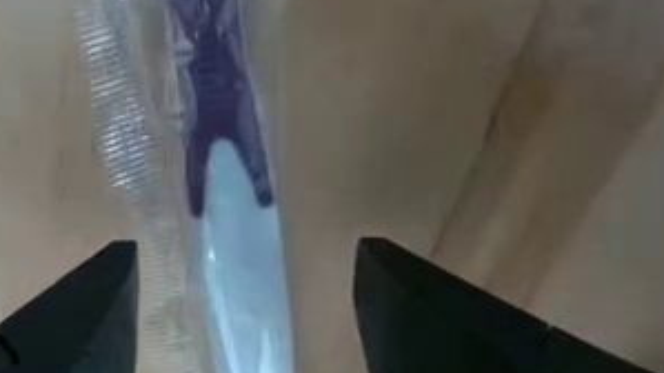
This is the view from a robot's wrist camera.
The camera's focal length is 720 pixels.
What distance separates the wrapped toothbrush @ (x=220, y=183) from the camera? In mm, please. I'd estimate 105 millimetres.
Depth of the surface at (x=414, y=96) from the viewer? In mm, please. Maybe 108 millimetres.
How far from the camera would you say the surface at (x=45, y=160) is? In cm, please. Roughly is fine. 10 centimetres or so.
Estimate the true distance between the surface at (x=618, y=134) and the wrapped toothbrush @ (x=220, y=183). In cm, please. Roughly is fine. ~6 centimetres
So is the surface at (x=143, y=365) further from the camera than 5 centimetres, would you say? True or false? True.
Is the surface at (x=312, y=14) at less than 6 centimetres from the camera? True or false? False.
